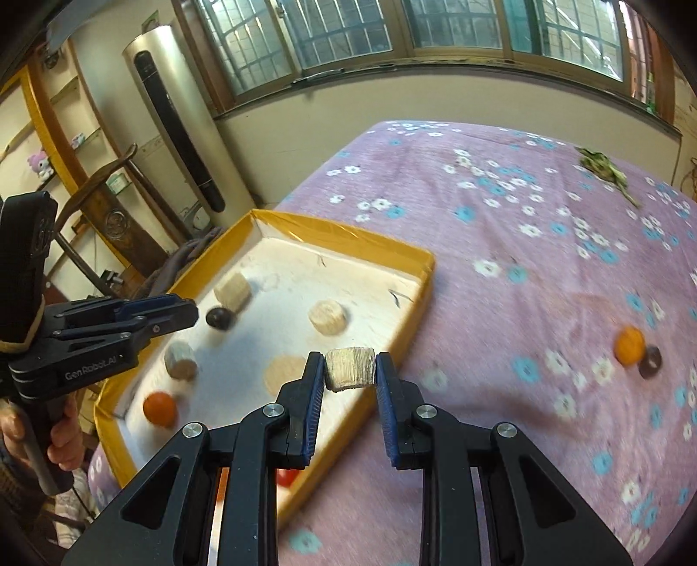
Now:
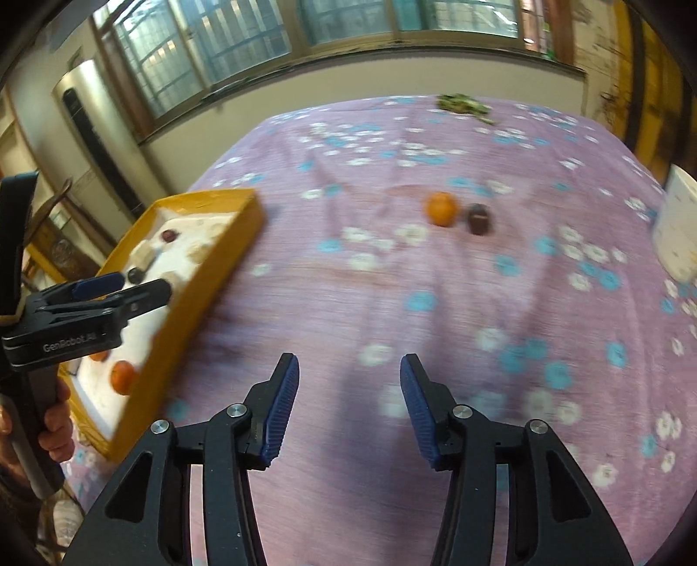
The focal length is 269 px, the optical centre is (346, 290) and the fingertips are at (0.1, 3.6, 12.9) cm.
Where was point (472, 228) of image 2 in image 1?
[643, 370]
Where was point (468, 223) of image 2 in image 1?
[642, 364]
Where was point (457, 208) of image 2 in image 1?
[643, 351]
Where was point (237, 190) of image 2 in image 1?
[402, 245]
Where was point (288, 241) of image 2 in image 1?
[469, 343]
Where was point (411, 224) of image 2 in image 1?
[601, 355]
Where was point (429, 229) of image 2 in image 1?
[613, 365]
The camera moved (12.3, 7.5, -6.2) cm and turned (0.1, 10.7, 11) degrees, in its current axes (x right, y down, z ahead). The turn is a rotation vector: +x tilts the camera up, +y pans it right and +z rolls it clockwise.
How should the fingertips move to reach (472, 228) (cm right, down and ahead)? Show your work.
Match in image 1: (643, 370)
Lens distortion: too large to triangulate
Depth by eye ~ 20.7 cm
Right of the camera ~ 10.8 cm
Down from the camera ~ -5.3 cm
Offset = (right, down, depth) - fingertips = (10.8, -5.3, 20.7) - (0.1, 3.6, 12.9) = (10.7, -8.9, 7.8) cm
Between the fingers? no
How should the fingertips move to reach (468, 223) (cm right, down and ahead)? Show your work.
Match in image 1: (642, 364)
Lens distortion: too large to triangulate
Depth by eye ~ 21.0 cm
Right of the camera ~ 10.6 cm
Down from the camera ~ -5.8 cm
Offset = (right, down, depth) - fingertips = (10.6, -5.8, 21.0) - (0.1, 3.6, 12.9) = (10.5, -9.4, 8.1) cm
Between the fingers? no
